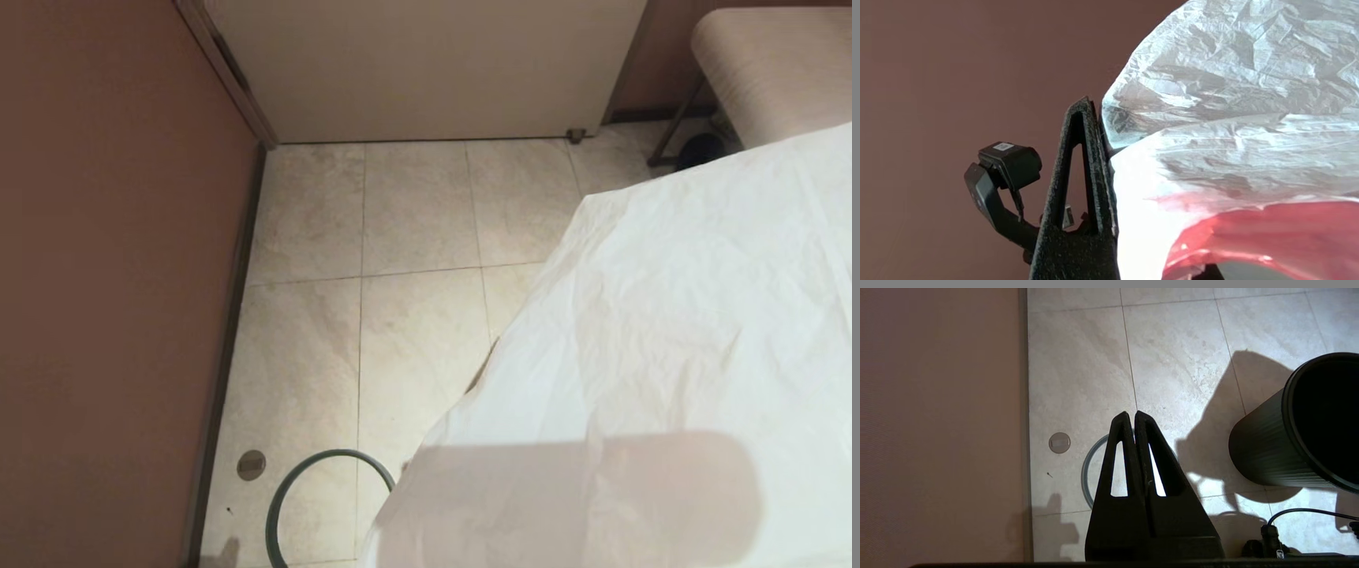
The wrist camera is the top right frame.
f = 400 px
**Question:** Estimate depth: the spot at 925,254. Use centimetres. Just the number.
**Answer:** 86.6

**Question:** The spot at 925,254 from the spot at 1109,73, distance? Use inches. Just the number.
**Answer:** 24.8

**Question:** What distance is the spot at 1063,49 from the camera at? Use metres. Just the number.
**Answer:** 0.985

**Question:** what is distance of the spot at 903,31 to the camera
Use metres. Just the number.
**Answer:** 0.839

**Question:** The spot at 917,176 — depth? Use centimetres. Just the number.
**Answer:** 85.4

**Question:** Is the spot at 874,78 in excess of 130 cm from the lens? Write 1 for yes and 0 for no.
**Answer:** 0

